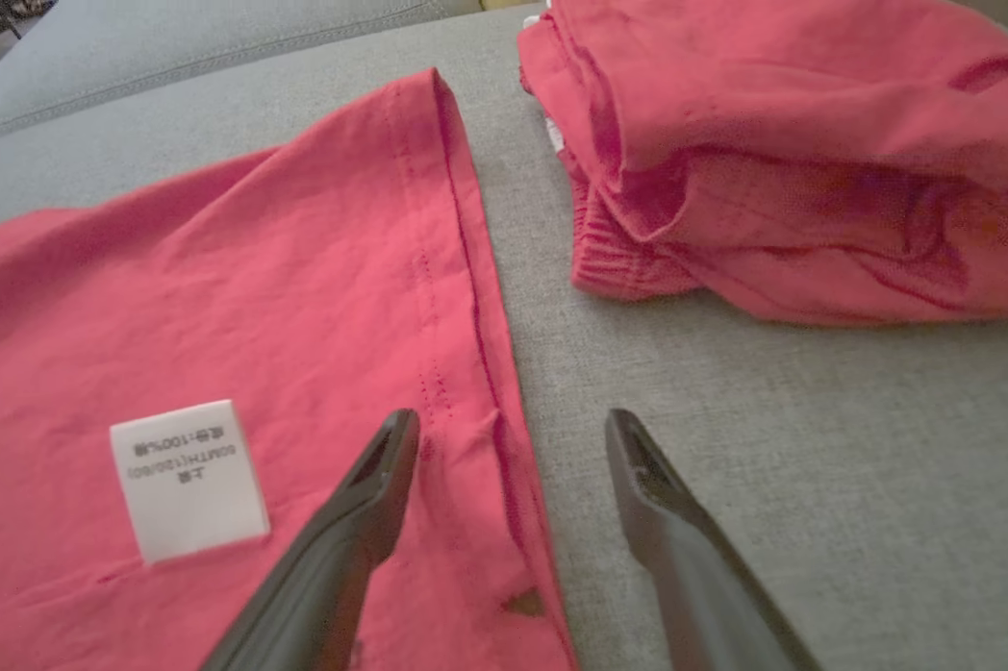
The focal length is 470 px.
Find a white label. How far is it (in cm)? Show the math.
Location: (186, 472)
Opposite edges: (171, 411), (206, 548)
Size in pixels = sqrt((206 - 171)^2 + (548 - 411)^2) = 141 px
True size: about 3.2 cm
Depth = focal length * true size / size in pixels = 470 * 3.2 / 141 = 10.7 cm
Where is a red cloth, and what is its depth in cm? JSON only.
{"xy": [276, 285], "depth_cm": 15.1}
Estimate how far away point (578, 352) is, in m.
0.134
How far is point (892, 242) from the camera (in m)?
0.114
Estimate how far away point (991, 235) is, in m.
0.105
